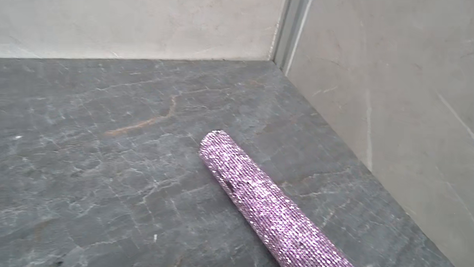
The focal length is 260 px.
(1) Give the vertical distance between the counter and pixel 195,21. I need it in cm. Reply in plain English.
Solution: It's 4.5 cm up.
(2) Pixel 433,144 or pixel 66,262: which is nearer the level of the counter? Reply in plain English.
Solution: It's pixel 66,262.
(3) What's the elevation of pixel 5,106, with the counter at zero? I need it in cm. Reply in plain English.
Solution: Its height is 0.0 cm.
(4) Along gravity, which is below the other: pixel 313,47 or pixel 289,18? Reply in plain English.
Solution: Pixel 313,47 is lower.
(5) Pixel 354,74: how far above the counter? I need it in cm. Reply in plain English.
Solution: Its height is 4.9 cm.
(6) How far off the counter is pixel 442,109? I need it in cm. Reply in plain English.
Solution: It's 7.7 cm up.
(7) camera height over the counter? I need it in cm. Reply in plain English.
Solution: It's 20.0 cm up.
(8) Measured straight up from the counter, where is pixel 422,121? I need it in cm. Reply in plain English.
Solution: Its height is 5.4 cm.
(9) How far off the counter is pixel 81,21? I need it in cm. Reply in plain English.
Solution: It's 3.7 cm up.
